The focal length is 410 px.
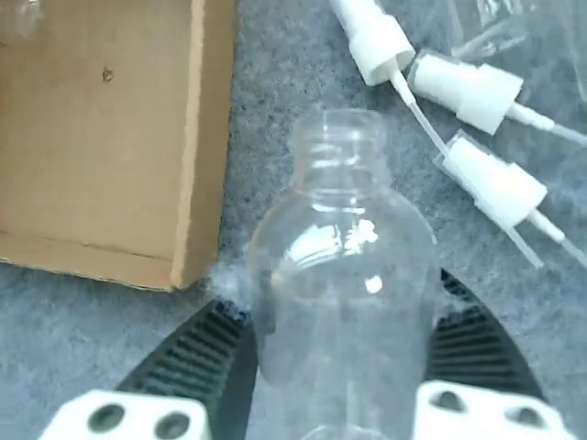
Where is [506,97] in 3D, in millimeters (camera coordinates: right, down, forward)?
(80, -46, 156)

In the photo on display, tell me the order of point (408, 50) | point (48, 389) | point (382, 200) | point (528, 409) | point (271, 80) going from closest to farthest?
point (528, 409) < point (382, 200) < point (408, 50) < point (271, 80) < point (48, 389)

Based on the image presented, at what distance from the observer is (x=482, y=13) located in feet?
0.564

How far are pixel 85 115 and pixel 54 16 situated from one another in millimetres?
52

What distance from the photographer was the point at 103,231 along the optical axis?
216mm

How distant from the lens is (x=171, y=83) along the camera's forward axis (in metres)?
0.201

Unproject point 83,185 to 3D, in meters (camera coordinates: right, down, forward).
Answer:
(-0.109, -0.018, 0.216)

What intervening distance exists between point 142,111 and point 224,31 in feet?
0.189

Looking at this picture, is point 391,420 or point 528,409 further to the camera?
point 391,420

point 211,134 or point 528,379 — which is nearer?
point 528,379

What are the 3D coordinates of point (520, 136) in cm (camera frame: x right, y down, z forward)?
(9.5, -3.5, 17.4)

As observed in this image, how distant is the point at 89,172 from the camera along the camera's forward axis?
215mm

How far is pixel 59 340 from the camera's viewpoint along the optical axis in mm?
231

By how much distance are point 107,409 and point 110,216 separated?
0.157m

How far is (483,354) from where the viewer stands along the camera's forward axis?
89mm

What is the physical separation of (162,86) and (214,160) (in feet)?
0.168

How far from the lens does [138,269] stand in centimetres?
18.6

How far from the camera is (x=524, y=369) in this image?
3.30 inches

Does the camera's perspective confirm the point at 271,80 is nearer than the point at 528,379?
No

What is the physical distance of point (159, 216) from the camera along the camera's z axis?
0.687 feet

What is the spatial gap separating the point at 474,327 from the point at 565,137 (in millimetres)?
117

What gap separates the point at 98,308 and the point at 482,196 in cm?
19.8

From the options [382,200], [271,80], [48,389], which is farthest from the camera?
[48,389]
